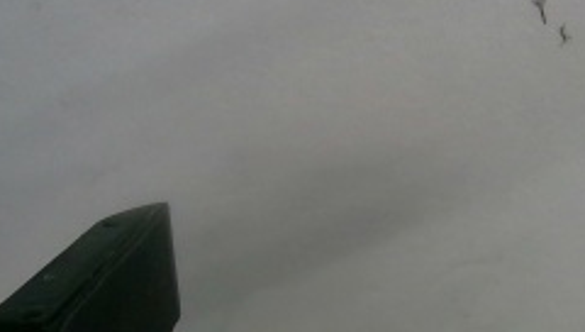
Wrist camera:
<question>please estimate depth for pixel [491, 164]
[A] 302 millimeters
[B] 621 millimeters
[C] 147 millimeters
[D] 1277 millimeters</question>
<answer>[C] 147 millimeters</answer>
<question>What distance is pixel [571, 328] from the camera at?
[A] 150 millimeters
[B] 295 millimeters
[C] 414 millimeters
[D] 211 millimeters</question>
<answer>[A] 150 millimeters</answer>
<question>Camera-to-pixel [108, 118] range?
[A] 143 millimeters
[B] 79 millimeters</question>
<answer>[A] 143 millimeters</answer>
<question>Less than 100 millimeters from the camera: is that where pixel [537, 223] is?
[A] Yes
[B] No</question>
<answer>[B] No</answer>
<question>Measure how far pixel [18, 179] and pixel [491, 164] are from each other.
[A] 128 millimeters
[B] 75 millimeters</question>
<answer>[A] 128 millimeters</answer>
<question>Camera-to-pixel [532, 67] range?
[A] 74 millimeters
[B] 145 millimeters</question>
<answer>[B] 145 millimeters</answer>
